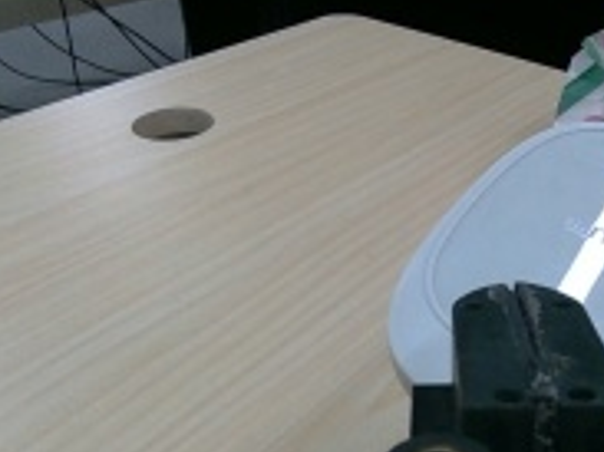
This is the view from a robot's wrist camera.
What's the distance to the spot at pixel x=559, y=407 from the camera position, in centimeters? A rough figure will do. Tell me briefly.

The spot at pixel x=559, y=407 lies at roughly 7 cm from the camera.

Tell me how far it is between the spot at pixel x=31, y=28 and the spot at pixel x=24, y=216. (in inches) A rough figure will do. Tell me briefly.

The distance from the spot at pixel x=31, y=28 to the spot at pixel x=24, y=216 is 53 in.

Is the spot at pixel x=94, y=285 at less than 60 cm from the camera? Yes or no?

yes

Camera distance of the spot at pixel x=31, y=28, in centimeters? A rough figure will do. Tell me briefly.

The estimated depth of the spot at pixel x=31, y=28 from the camera is 163 cm.

